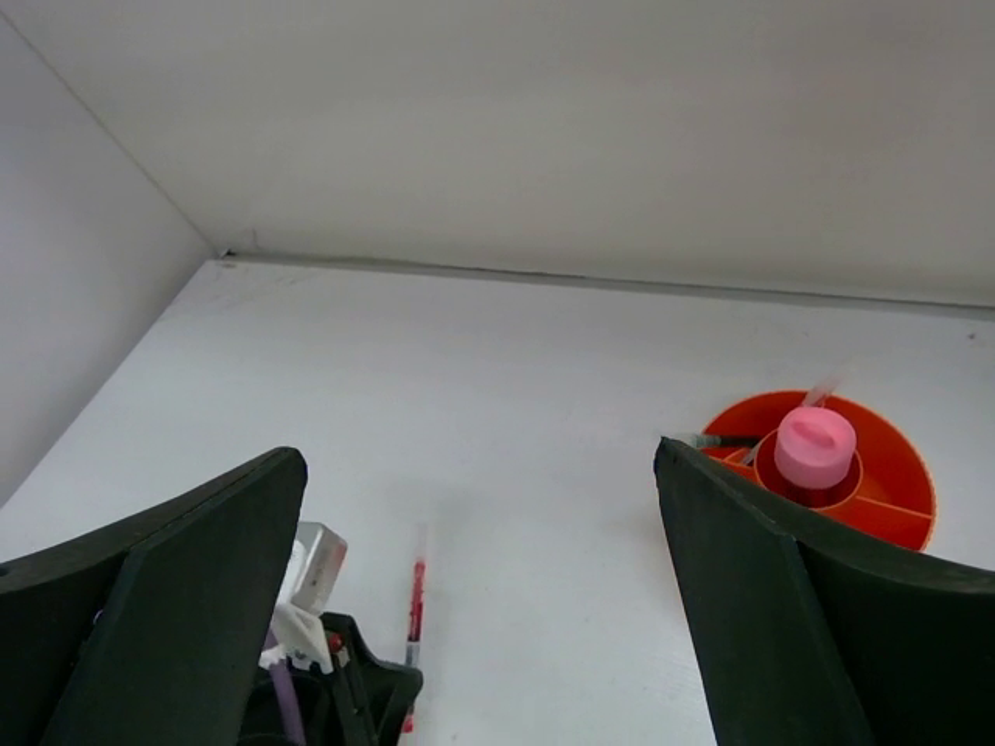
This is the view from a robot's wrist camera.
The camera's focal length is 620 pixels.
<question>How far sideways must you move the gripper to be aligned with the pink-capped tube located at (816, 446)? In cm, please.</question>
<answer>right 18.8 cm</answer>
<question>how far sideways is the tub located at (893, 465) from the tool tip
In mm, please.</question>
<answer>right 269 mm</answer>
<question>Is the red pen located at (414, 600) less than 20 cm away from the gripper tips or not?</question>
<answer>no</answer>
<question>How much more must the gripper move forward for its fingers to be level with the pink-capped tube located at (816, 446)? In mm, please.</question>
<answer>~113 mm</answer>
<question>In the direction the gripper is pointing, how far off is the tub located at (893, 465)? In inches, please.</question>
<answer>~5.3 in</answer>
